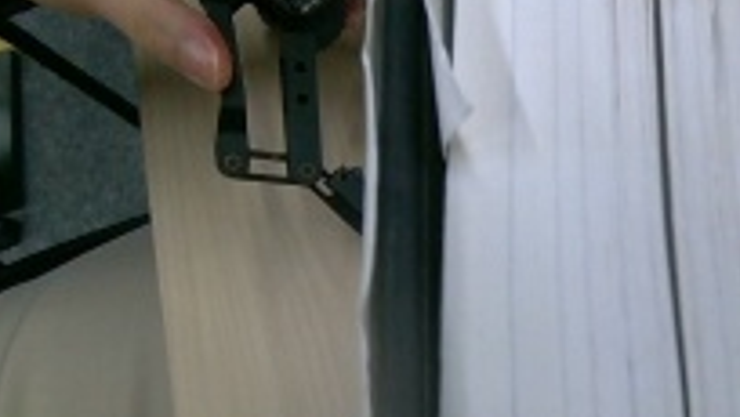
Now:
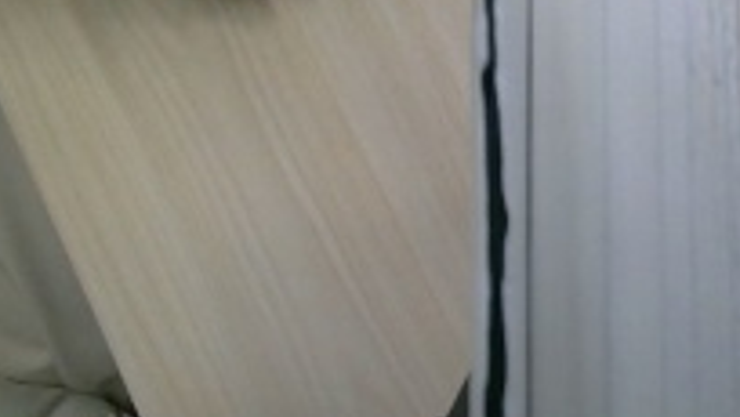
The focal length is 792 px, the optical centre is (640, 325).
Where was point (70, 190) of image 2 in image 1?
out of view
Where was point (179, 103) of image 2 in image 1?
[321, 348]
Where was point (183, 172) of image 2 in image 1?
[308, 415]
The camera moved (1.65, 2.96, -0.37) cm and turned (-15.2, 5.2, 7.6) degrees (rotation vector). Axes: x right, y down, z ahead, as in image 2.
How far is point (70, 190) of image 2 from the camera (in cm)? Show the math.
Same point in image 1: out of view, so can't triangulate
Depth ≈ 27.7 cm
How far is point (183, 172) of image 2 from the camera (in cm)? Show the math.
Same point in image 1: (308, 415)
Lens distortion: small
Without the rotation = (308, 415) rotated by (15.2, -5.2, -7.6) degrees = (222, 254)
Shift in y = 254 - 172 = 82 px
Pixels from centre = 254 - 325 = -71 px
Depth = (focal length × move down - pixels from centre × move ahead) / shift = (792 × 2.96 - (-71) × (-0.37)) / 82 = (2344.32 - 26.27) / 82 = 2318.05 / 82 = 28.3 cm
